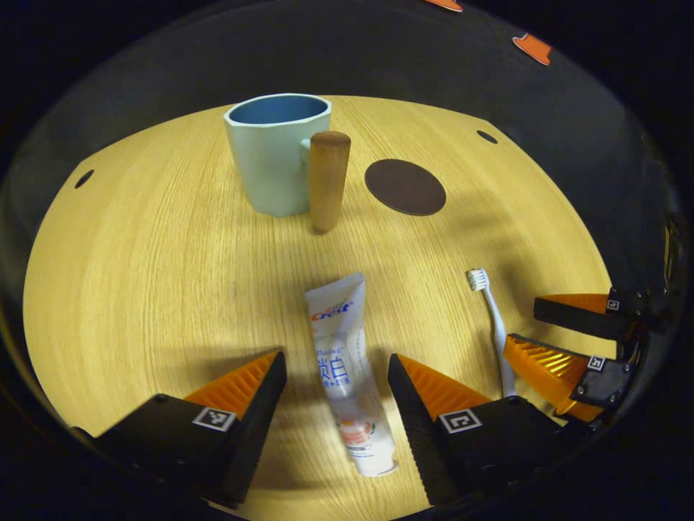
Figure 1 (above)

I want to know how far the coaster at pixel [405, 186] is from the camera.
22.4 cm
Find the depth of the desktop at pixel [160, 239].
16.7 cm
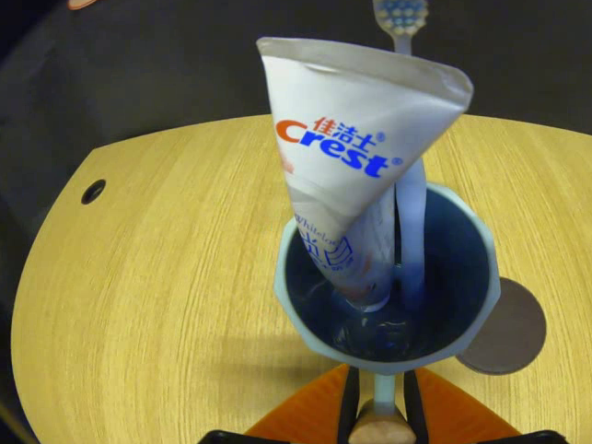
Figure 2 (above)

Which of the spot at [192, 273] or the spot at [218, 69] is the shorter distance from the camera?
The spot at [192, 273]
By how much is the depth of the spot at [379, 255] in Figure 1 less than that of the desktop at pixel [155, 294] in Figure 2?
9.7 cm
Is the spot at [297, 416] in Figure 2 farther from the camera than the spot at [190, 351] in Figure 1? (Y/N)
N
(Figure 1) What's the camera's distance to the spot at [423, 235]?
20.0 cm
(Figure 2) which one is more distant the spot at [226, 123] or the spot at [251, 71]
The spot at [226, 123]
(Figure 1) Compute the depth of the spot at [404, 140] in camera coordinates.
27.5 cm
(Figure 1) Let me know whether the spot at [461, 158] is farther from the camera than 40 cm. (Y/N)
N
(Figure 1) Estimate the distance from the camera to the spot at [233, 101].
31.9 cm
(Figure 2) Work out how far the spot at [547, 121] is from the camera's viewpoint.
28.6 cm
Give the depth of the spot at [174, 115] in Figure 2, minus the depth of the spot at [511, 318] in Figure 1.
27.0 cm
